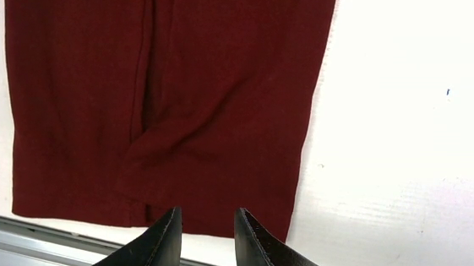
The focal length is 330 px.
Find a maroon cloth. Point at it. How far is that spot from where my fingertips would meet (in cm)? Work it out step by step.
Where the fingertips would meet: at (207, 216), depth ≈ 14.9 cm
Maroon cloth: at (163, 83), depth ≈ 23.5 cm
Forward = object depth - fingertip depth = 23.5 - 14.9 = 8.6 cm
Right of the fingertips ≈ -3.2 cm
Down from the fingertips ≈ -8.4 cm
Total distance = sqrt(forward^2 + right^2 + down^2) = sqrt(8.6^2 + (-3.2)^2 + (-8.4)^2) = 12.4 cm
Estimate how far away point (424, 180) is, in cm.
23.6
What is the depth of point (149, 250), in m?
0.095
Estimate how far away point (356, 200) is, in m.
0.246
